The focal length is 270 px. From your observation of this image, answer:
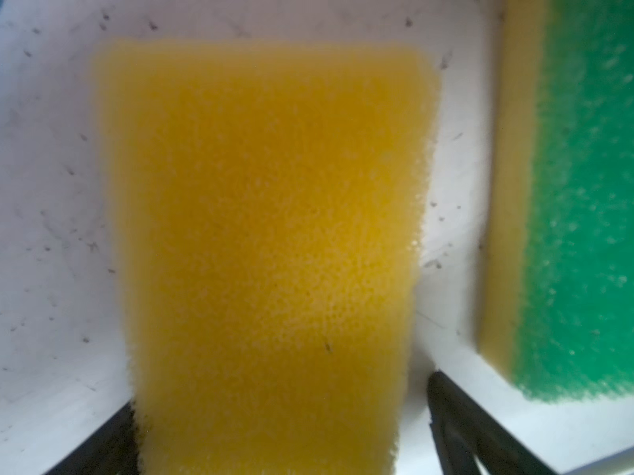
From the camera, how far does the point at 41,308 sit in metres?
0.087

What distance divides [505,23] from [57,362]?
0.574 feet

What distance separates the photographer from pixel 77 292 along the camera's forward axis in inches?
3.40

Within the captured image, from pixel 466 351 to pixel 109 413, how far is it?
134mm

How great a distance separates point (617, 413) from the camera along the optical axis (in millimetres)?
106

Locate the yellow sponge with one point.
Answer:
(263,206)

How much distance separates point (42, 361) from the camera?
0.300ft

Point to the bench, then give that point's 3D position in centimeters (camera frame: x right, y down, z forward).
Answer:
(25, 246), at (-9.6, 0.3, 8.2)

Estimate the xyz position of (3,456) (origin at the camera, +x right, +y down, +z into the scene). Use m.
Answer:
(-0.126, 0.082, 0.100)

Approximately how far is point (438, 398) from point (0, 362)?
156mm

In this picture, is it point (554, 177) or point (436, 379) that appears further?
point (436, 379)

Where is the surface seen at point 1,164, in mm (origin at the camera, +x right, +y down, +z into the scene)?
(-98, -21, 76)

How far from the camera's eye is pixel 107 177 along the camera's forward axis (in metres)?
0.079

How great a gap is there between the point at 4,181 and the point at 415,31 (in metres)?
0.130

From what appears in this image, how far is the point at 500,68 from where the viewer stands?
78mm

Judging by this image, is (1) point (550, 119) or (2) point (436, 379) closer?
(1) point (550, 119)

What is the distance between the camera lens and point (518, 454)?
0.066 meters

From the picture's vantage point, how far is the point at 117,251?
0.084m
